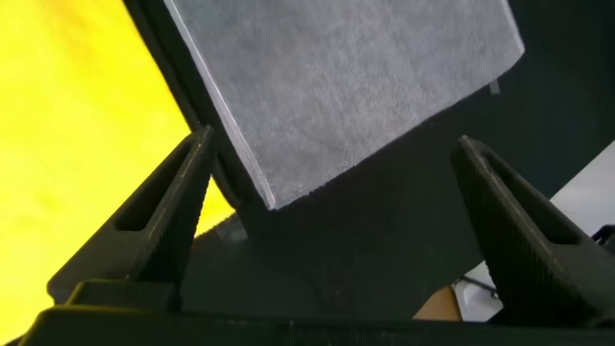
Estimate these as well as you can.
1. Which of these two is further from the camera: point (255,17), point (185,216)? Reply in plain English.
Point (255,17) is further away.
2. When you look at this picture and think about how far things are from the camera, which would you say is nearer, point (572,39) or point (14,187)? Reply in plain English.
Point (14,187) is the nearer one.
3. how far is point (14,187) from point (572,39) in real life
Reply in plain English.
567 millimeters or so.
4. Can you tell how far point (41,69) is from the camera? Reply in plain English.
The camera is 176 millimeters from point (41,69).
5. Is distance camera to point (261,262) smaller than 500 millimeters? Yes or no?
yes
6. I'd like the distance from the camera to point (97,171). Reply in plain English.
Depth: 188 millimeters.
